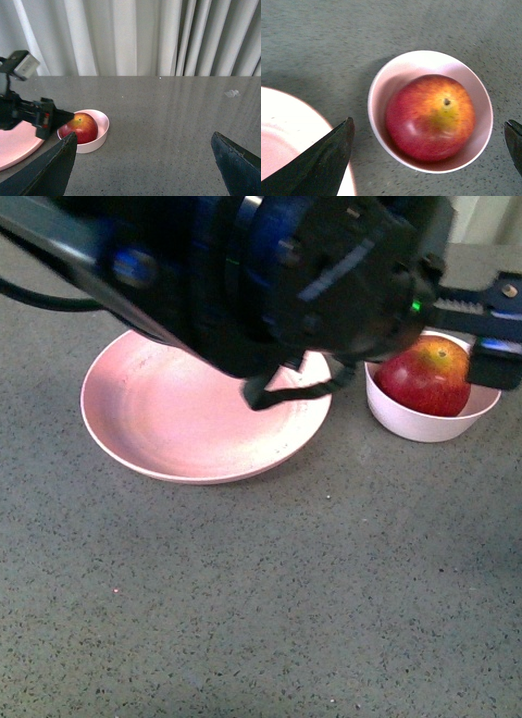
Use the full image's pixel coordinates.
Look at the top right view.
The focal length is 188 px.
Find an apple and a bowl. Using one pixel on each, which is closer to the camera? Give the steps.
Apple: pixel (429, 117), depth ≈ 13.9 cm
Bowl: pixel (390, 81), depth ≈ 18.7 cm
Depths: 13.9 < 18.7
Closer to the camera: apple
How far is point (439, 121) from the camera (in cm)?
13.8
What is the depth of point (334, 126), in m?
0.186
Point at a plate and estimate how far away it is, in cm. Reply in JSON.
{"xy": [275, 123], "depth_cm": 17.2}
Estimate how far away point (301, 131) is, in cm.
17.1
